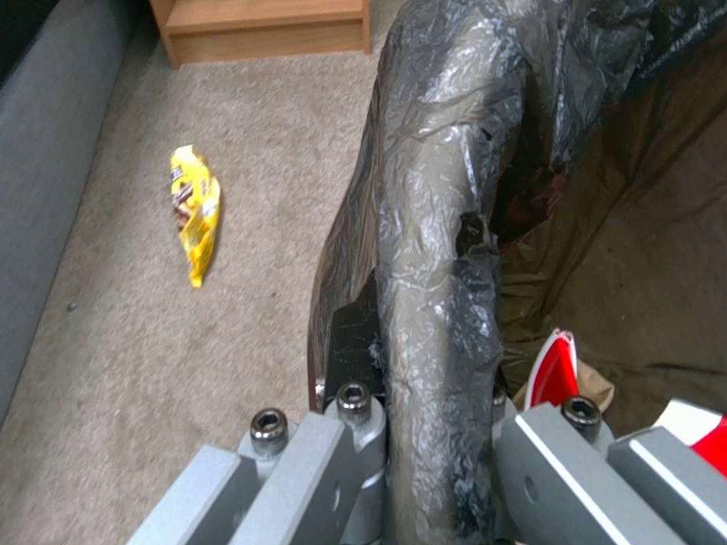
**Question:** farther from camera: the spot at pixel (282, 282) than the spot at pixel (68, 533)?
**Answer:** yep

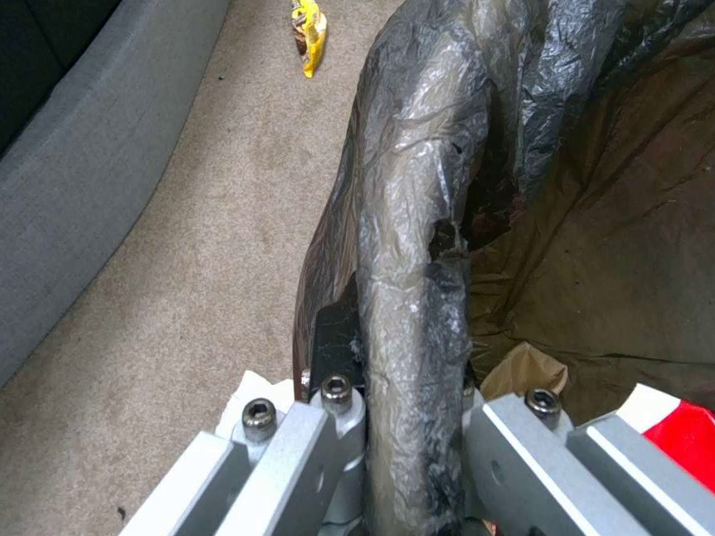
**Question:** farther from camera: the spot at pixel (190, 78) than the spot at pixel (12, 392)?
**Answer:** yep

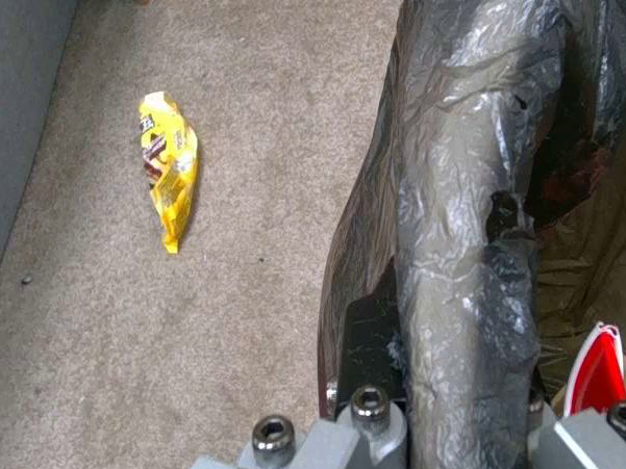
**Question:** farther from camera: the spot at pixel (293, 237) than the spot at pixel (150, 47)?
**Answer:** nope

